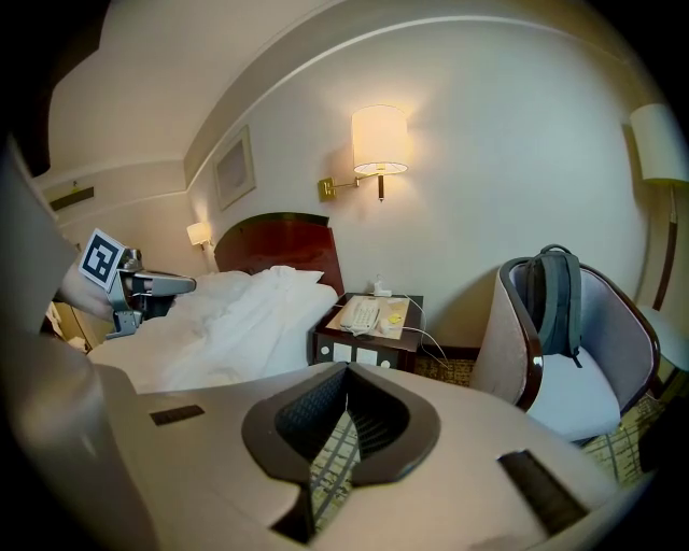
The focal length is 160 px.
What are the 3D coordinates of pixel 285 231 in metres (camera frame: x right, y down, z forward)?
(-0.450, -0.366, 1.183)

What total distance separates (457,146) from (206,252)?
3178 millimetres

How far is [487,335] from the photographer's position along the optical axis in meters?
0.648

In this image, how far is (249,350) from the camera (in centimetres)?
55.2

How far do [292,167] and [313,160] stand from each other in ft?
0.613

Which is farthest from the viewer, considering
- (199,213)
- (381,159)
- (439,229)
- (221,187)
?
(199,213)

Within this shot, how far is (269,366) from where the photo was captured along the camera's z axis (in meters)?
0.601

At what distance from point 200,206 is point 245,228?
1.300 metres

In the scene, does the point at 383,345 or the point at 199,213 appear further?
the point at 199,213

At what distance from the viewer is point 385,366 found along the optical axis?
0.580 metres

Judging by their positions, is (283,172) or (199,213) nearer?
(283,172)

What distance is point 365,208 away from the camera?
882 millimetres

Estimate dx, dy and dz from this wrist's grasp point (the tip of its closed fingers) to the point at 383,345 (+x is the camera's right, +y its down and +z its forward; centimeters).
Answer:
(16.1, 20.8, 50.0)

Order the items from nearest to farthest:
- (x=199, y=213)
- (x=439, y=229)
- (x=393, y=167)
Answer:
1. (x=393, y=167)
2. (x=439, y=229)
3. (x=199, y=213)

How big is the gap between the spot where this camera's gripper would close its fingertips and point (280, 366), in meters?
0.700

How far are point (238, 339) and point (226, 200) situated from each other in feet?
5.391

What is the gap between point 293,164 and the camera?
961mm

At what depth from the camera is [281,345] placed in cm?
67.2

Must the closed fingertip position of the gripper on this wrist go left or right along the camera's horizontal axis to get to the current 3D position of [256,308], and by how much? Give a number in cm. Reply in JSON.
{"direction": "left", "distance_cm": 42.0}

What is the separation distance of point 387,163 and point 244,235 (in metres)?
1.466

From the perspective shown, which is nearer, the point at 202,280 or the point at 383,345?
the point at 383,345

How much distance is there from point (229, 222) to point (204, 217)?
83.5 cm

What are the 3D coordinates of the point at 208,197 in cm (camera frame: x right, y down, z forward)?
(-176.3, -106.6, 161.6)

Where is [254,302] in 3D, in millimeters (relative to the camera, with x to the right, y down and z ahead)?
(-452, 117, 756)

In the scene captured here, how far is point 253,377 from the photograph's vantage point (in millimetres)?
508

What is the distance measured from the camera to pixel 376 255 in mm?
961

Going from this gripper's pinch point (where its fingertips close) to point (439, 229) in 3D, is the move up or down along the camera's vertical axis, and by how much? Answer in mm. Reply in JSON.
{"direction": "up", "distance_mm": 310}
